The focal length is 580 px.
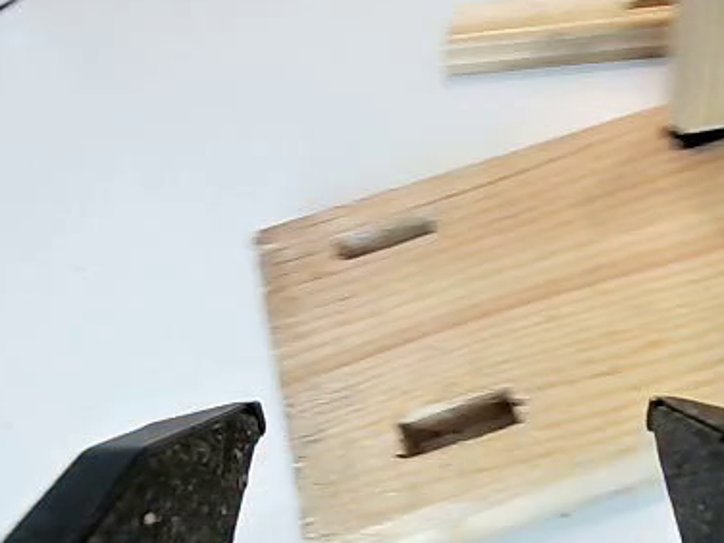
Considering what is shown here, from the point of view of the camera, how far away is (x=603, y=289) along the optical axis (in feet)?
0.595

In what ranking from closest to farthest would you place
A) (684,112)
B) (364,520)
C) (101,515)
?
1. (101,515)
2. (364,520)
3. (684,112)

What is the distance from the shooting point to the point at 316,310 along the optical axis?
0.673 feet

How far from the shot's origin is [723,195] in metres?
0.198

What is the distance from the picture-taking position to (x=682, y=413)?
0.263ft

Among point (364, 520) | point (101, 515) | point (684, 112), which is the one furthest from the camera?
point (684, 112)

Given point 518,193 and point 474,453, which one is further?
point 518,193

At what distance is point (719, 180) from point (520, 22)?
0.150 m

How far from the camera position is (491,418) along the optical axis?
164mm

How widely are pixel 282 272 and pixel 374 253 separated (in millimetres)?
35

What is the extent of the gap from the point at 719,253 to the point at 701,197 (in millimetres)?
28

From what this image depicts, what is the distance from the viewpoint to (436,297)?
196 millimetres

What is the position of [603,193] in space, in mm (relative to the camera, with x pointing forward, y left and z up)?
(212, -88, 28)

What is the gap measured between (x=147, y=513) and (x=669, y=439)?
0.244ft

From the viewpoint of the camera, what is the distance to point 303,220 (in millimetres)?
239

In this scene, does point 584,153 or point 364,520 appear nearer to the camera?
point 364,520

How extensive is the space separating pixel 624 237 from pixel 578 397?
6.6cm

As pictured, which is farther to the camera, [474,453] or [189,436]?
[474,453]

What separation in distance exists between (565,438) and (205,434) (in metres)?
0.105

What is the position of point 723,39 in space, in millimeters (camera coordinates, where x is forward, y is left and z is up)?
(199, -121, 77)

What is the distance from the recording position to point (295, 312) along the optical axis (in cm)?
20.7

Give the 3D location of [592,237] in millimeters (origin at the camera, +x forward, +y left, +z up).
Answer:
(198, -79, 12)

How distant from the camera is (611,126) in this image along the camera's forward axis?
0.779ft
